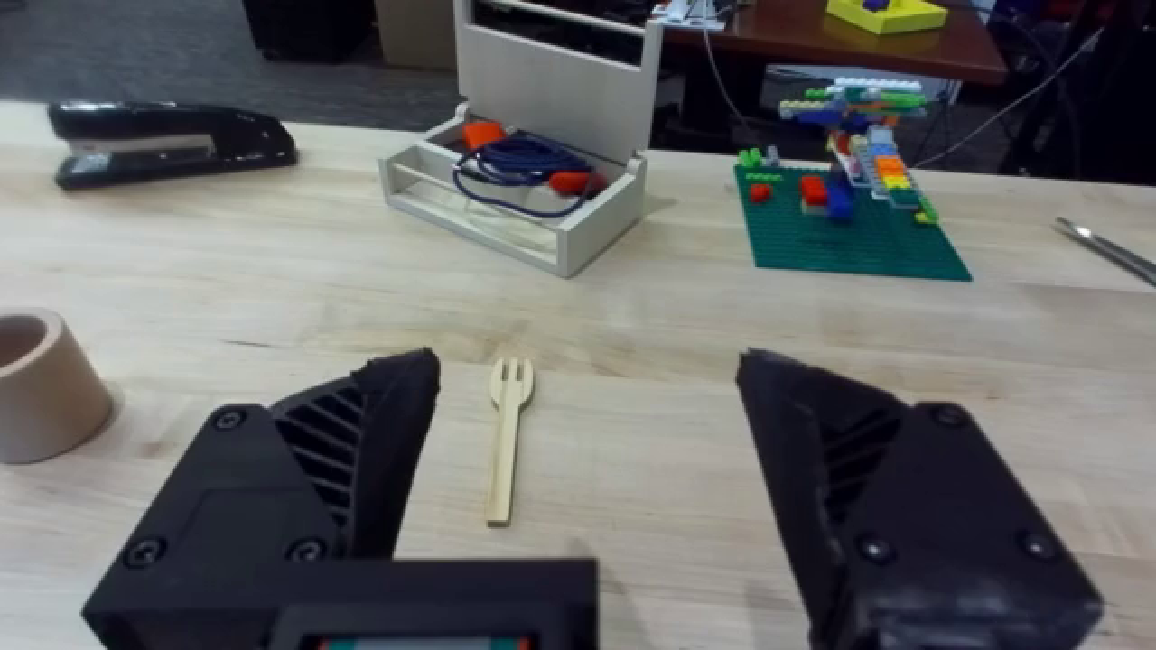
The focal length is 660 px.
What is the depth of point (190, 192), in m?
0.549
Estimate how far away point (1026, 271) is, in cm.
50.1
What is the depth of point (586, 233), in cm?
47.2
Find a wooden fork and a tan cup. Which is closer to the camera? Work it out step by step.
Wooden fork: at (506, 439), depth ≈ 35.4 cm
Tan cup: at (38, 383), depth ≈ 32.0 cm
Compare the depths: 32.0 < 35.4
Answer: tan cup
